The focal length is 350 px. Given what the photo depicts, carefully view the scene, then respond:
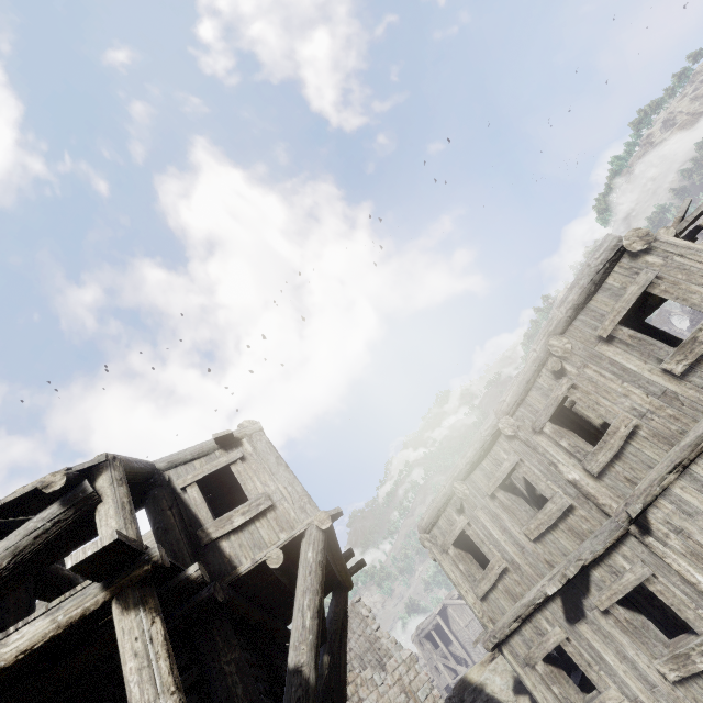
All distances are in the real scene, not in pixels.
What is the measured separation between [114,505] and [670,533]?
28.7ft

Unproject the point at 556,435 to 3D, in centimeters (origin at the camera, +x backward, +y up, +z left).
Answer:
(-737, -176, -430)

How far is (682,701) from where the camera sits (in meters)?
5.95

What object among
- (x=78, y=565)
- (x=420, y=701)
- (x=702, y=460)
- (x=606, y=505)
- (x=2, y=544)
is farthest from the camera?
(x=420, y=701)

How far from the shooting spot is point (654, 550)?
20.3 ft

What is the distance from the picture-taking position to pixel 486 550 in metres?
8.65

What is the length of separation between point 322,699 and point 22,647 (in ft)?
14.3

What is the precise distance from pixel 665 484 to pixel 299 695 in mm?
6657

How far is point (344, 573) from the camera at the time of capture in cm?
859

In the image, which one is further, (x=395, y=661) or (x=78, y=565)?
(x=395, y=661)

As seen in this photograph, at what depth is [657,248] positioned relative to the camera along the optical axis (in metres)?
6.06

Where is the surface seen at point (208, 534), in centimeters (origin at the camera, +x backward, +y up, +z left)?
(-641, -333, 261)

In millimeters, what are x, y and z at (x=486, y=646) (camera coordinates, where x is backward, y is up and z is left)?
(-8500, -7132, -3254)

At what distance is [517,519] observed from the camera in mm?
8086

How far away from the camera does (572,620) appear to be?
7223 mm

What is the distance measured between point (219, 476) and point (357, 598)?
64.2ft

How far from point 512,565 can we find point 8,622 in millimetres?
9531

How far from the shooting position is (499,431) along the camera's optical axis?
8359 mm

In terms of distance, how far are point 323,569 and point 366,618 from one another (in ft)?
64.3

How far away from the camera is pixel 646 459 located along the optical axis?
628 centimetres

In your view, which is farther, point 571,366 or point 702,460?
point 571,366

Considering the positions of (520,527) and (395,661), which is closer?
(520,527)

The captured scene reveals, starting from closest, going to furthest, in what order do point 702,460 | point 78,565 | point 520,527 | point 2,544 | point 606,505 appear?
point 78,565
point 2,544
point 702,460
point 606,505
point 520,527
